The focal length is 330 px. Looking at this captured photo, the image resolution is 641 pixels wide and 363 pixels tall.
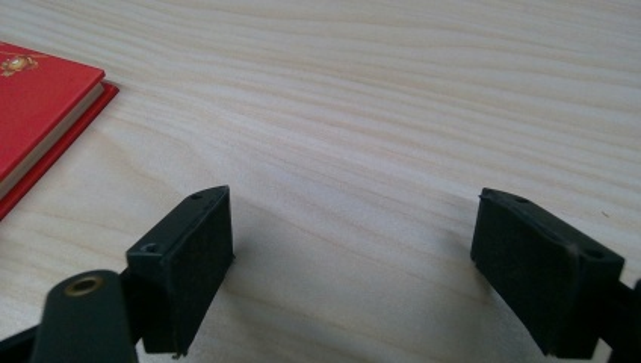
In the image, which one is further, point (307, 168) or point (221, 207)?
point (307, 168)

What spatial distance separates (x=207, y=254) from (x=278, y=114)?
72 mm

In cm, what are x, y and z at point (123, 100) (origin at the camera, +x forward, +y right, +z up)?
(13.5, -8.1, 3.3)

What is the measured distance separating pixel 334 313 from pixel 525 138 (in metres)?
0.097

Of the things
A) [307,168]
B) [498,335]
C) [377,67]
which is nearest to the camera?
[498,335]

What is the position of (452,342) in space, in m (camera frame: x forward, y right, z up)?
(0.090, 0.037, -0.045)

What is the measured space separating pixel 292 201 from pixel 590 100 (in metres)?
0.130

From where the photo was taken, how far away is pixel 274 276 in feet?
0.326

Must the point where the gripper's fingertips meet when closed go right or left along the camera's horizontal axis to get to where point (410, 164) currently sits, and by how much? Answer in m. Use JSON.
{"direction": "right", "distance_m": 0.024}

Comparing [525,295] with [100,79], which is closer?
[525,295]

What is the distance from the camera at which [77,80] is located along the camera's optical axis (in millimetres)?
125

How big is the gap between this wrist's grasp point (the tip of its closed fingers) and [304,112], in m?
0.042

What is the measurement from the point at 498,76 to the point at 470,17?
4.1 cm

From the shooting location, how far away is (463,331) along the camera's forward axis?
0.092 metres

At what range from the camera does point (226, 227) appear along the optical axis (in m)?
0.084

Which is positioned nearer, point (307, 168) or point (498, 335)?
point (498, 335)

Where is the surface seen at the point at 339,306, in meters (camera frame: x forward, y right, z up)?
(0.095, 0.006, -0.036)

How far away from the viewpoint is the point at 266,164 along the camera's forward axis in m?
0.119

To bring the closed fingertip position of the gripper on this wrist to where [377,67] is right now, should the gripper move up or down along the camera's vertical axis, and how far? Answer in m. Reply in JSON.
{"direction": "up", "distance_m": 0.057}

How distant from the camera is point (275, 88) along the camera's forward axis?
0.138 metres

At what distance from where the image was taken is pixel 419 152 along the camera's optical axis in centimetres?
12.2

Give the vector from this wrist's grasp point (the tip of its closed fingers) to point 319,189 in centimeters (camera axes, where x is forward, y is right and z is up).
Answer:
(0.2, -0.9, 0.4)

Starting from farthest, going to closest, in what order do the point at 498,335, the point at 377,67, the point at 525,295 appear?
the point at 377,67, the point at 498,335, the point at 525,295

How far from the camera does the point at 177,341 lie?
0.063 metres

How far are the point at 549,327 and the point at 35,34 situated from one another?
0.738 ft

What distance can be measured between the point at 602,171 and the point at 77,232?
0.183 metres

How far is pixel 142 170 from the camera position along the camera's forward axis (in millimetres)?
118
